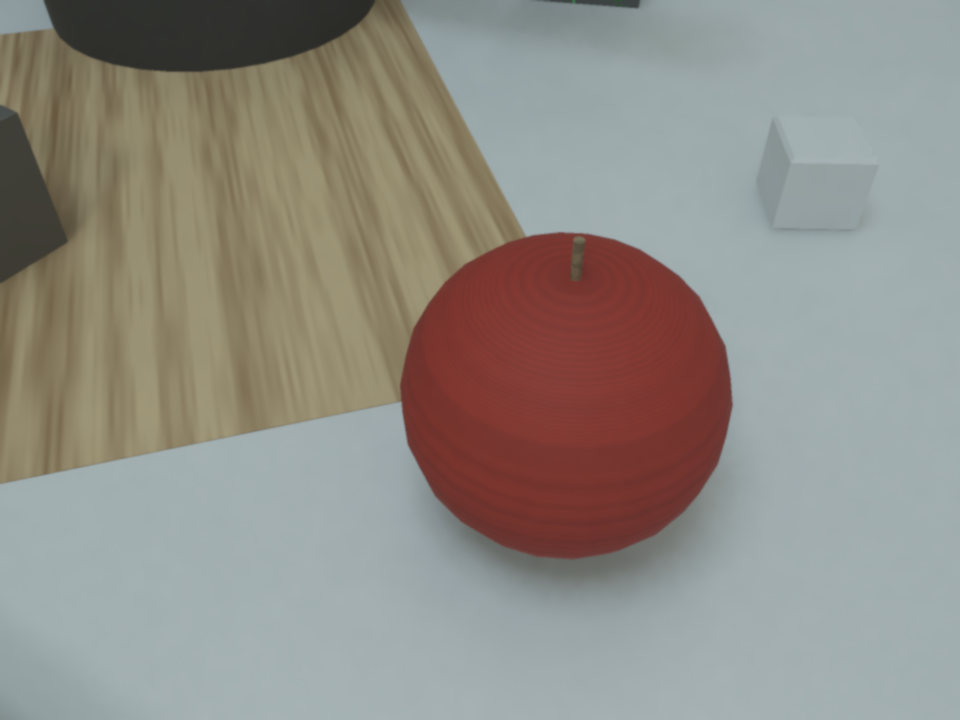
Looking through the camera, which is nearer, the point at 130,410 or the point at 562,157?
the point at 130,410

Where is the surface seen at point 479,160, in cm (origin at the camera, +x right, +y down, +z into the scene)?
(0.0, -8.0, 36.5)

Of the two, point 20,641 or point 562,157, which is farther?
point 562,157

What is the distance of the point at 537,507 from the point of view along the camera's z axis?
193mm

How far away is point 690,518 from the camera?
9.57 inches

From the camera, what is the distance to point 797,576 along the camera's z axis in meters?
0.231

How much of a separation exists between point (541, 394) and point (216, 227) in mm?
191

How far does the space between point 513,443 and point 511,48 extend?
0.298 metres

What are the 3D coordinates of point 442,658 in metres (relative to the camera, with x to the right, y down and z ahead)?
(-0.009, 0.070, 0.214)

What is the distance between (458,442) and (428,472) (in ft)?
0.061

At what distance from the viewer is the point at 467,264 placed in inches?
8.67

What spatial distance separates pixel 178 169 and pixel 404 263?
110 millimetres

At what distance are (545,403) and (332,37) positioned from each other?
31.3 centimetres

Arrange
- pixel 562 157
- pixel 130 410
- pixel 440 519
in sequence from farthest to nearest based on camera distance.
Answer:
pixel 562 157
pixel 130 410
pixel 440 519

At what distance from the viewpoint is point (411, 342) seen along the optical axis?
21.5cm

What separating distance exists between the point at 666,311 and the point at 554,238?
0.110ft

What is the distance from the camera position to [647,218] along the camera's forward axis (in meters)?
0.339

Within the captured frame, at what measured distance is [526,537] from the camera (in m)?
0.202

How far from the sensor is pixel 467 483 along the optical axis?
198mm

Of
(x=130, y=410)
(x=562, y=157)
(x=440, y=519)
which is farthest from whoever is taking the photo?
(x=562, y=157)

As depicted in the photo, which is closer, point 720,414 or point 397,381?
point 720,414

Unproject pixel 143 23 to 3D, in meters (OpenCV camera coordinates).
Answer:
(-0.148, -0.148, 0.400)

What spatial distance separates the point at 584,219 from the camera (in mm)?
338
